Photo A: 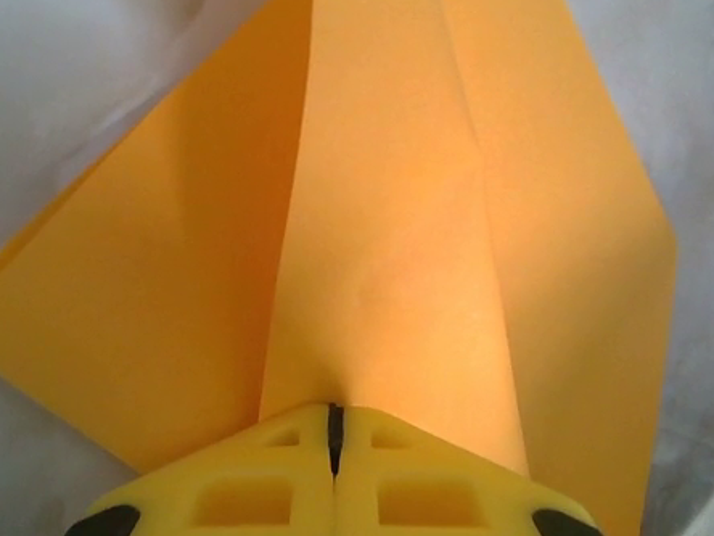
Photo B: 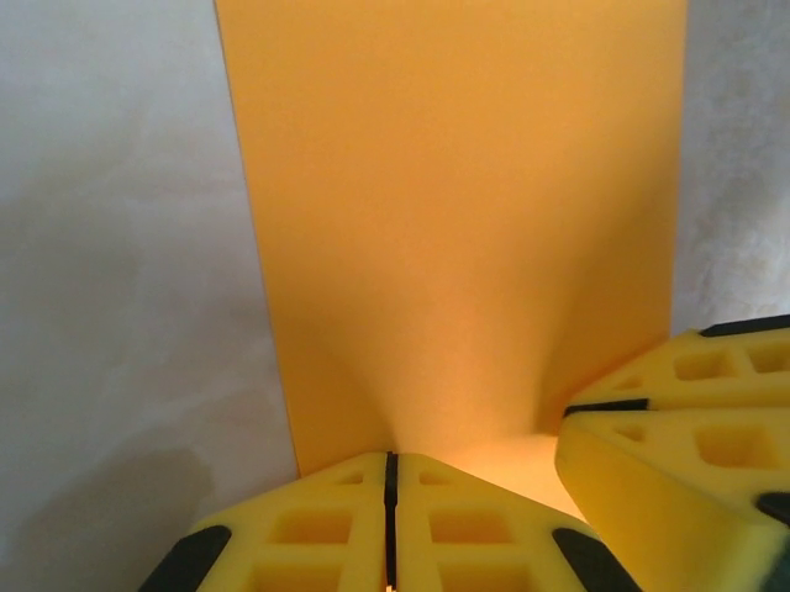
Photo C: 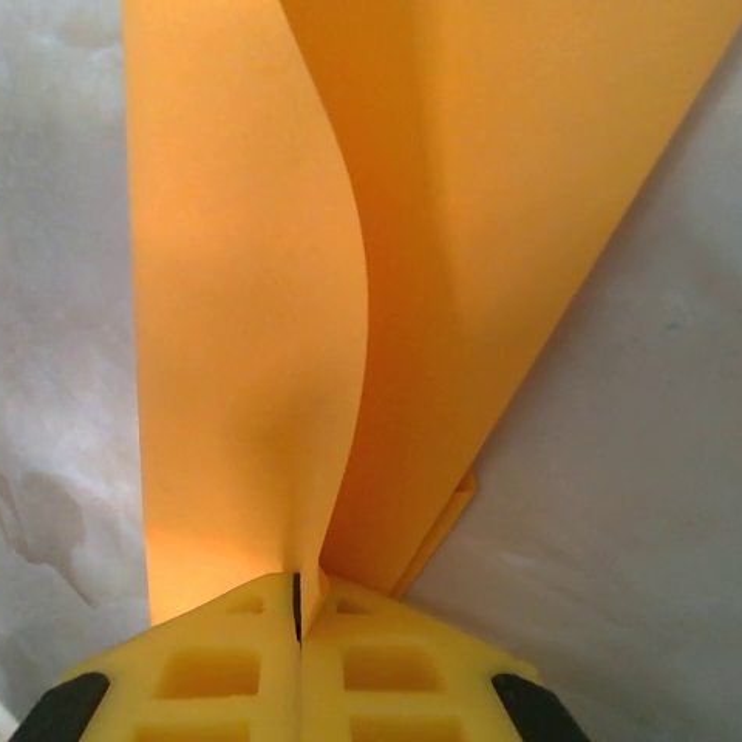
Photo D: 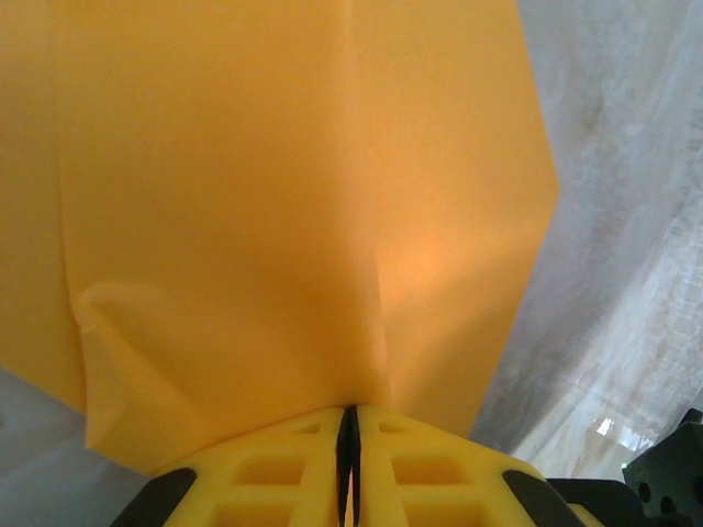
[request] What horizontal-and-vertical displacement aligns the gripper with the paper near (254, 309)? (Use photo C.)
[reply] Shift it 7 mm left and 42 mm up.
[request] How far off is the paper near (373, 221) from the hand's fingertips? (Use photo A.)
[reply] Looks like 34 mm.
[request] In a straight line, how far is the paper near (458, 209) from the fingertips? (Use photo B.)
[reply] About 53 mm straight-line.
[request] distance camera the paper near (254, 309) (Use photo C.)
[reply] 91 mm, roughly.
